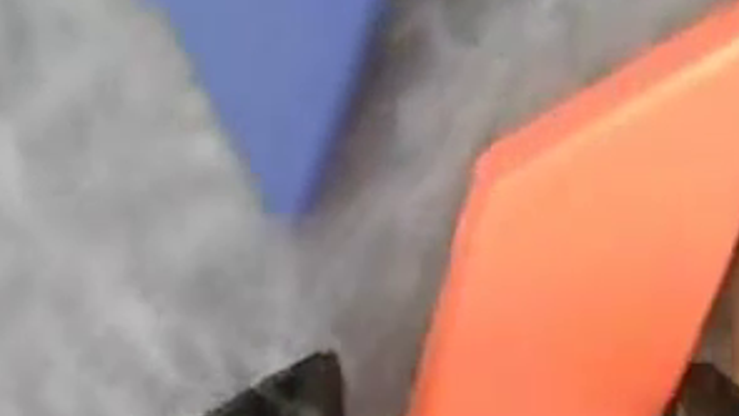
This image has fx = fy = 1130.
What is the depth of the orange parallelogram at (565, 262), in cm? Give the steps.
Real size ≈ 2.8 cm
Edges: (459, 220), (704, 317)
Apparent size = √((704 - 459)² + (317 - 220)²) = 264 px
Depth = focal length · real size / apparent size = 1130 · 2.8 / 264 = 12.0 cm
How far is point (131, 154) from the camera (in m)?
0.12
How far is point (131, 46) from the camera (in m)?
0.11
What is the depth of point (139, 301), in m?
0.12
